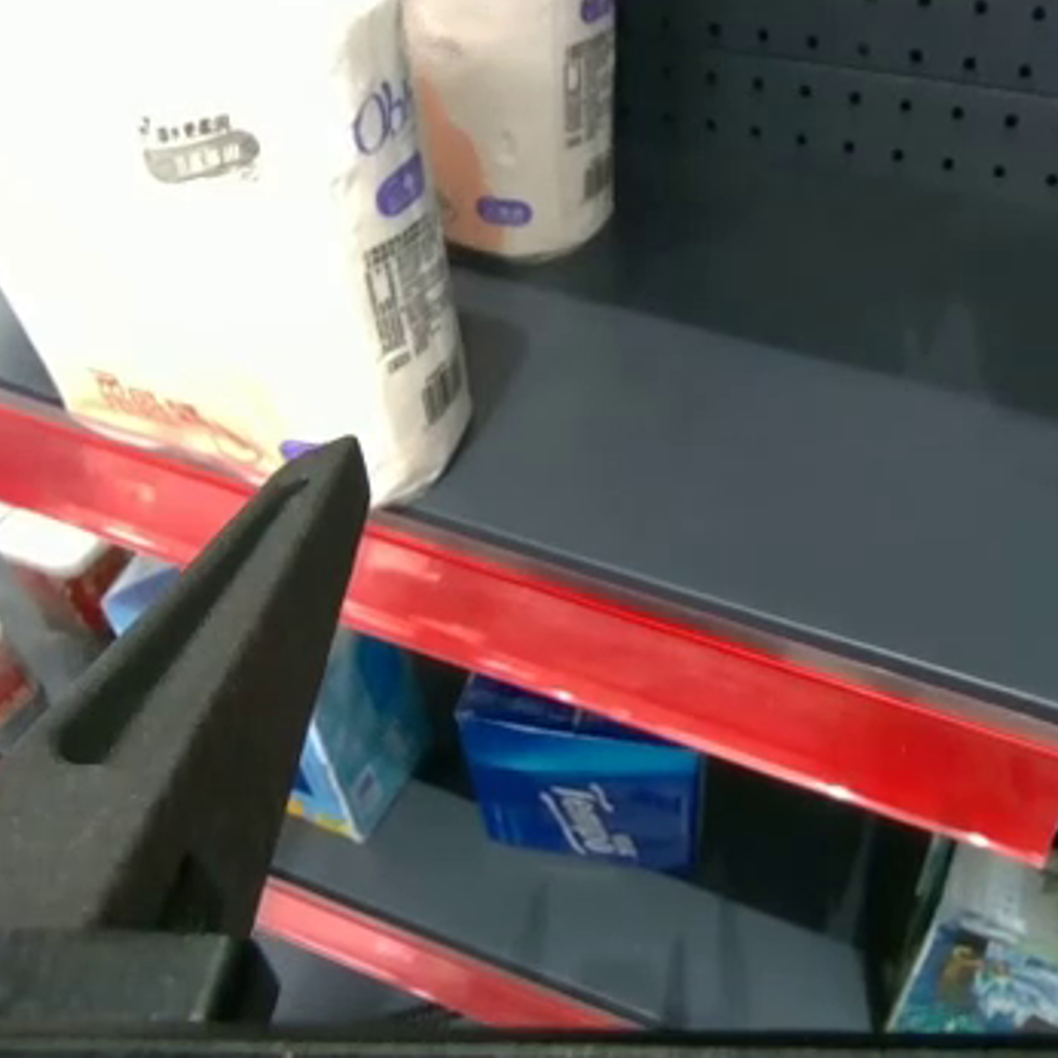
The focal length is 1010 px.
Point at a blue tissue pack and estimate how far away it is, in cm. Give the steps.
Location: (591, 787)
Endpoints: (465, 749), (696, 831)
Span in the image = sqrt((696 - 465)^2 + (831 - 749)^2) = 245 px
Physical span: about 14.0 cm
Depth = focal length * physical span / span in the image = 1010 * 14.0 / 245 = 57.7 cm
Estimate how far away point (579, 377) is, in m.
0.373
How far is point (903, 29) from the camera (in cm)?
45.3
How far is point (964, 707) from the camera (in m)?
0.278
